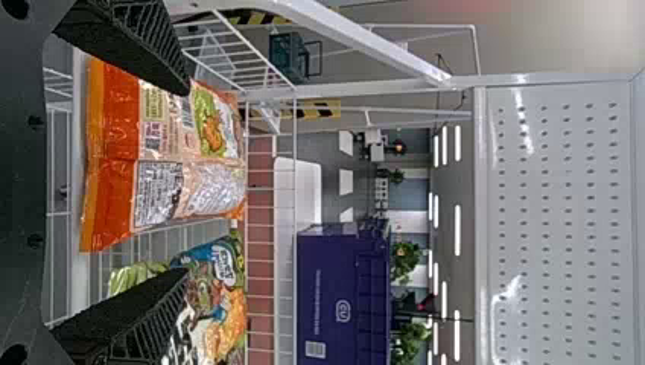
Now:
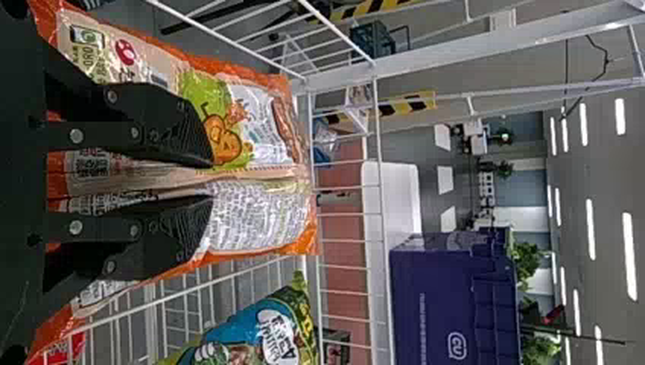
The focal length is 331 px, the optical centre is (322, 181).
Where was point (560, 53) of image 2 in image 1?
hidden
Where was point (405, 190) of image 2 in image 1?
[309, 186]
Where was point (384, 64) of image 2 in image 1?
[302, 90]
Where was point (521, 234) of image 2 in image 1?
[406, 235]
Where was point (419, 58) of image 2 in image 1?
[323, 91]
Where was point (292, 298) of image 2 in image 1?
[231, 242]
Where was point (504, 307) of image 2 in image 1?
[378, 278]
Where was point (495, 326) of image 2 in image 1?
[371, 293]
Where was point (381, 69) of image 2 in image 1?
[299, 92]
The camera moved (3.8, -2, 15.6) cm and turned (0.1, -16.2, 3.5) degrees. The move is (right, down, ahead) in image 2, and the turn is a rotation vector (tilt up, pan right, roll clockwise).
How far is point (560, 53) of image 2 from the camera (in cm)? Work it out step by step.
Match in image 1: hidden, so can't triangulate
Estimated depth ≈ 158.1 cm
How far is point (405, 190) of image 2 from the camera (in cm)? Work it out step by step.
Match in image 1: (309, 186)
Lens distortion: small
Without the rotation = (309, 186) rotated by (-0.1, 16.2, -3.5) degrees = (405, 185)
Parallax in y = 185 - 190 = -5 px, too small to triangulate
Estimated depth ≈ 115.3 cm
